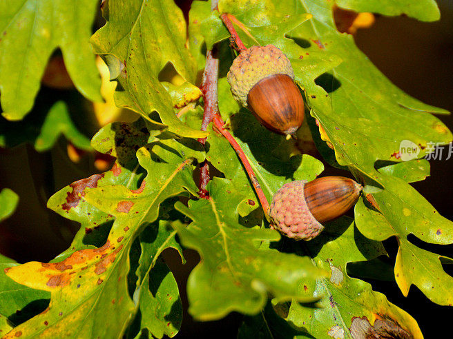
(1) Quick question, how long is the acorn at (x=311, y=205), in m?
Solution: 0.028 metres
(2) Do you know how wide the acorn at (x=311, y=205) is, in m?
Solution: 0.016 metres
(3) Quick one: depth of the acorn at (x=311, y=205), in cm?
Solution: 19.0 centimetres
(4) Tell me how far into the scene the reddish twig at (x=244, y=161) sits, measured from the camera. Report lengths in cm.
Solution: 19.9 centimetres
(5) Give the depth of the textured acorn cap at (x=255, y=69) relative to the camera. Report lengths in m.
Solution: 0.194 metres
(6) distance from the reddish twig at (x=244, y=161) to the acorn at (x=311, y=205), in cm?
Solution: 2.5 centimetres
